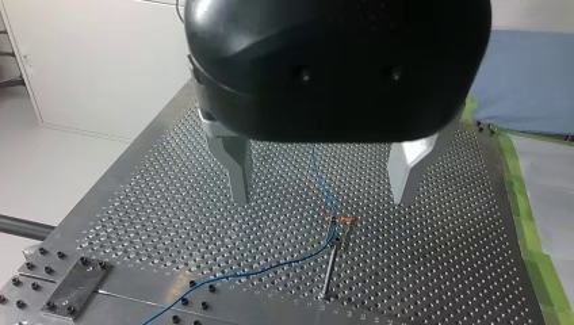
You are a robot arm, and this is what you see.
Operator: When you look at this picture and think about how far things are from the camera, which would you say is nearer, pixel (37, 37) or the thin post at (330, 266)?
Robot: the thin post at (330, 266)
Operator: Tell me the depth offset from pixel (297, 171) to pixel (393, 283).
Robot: approx. -8.0 inches
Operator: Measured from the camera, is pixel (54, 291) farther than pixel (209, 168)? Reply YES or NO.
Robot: NO
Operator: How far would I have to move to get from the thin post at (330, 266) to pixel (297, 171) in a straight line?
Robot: approx. 12.4 inches
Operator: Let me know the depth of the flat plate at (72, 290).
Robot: approx. 23.2 inches
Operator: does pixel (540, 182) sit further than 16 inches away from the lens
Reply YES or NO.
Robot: YES
